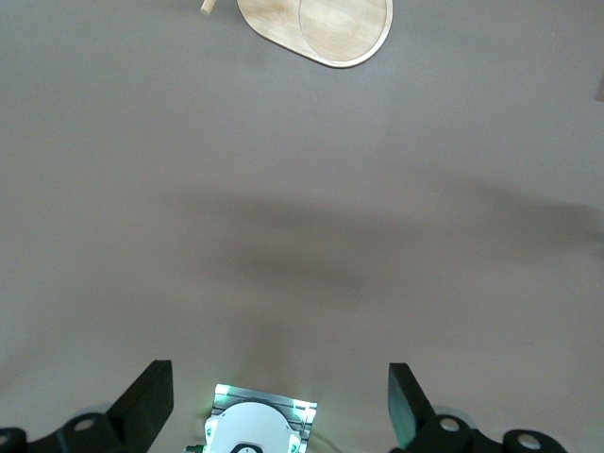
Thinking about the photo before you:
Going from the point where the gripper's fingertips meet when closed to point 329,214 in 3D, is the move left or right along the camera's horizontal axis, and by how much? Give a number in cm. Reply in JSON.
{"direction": "right", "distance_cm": 5.0}

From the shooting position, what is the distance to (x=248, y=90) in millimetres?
534

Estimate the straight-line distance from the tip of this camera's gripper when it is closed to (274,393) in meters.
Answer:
0.584

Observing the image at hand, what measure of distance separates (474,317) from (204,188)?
50.4cm

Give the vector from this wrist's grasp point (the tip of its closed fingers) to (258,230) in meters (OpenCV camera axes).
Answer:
(-0.066, -0.062, 0.433)

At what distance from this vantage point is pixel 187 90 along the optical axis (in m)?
0.537

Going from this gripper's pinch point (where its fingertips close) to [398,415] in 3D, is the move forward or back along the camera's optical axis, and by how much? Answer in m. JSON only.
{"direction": "back", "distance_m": 0.033}

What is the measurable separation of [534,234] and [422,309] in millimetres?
215

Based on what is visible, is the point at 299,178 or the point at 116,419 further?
the point at 299,178

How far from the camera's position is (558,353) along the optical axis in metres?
0.644

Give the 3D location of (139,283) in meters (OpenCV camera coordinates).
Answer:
(-0.289, 0.092, 0.634)

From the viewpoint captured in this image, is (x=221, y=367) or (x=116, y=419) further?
(x=221, y=367)

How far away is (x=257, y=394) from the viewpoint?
2.278 feet

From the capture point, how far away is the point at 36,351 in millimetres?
685

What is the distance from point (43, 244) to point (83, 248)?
0.069 meters

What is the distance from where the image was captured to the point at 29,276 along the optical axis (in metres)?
0.638

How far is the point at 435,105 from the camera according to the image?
53.1cm

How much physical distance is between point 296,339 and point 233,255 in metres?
0.191

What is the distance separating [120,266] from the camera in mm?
626

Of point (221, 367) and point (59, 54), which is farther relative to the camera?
point (221, 367)

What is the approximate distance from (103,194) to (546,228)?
0.715m

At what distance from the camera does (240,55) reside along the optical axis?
52.1cm

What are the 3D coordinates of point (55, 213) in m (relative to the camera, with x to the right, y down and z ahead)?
(-0.415, -0.028, 0.602)

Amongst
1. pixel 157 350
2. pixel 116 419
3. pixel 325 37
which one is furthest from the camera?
pixel 157 350

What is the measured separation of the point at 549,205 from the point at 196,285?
23.17 inches

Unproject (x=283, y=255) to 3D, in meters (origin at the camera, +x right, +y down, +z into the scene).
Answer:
(-0.035, 0.041, 0.608)

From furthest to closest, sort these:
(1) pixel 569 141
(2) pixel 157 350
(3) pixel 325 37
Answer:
(2) pixel 157 350, (1) pixel 569 141, (3) pixel 325 37
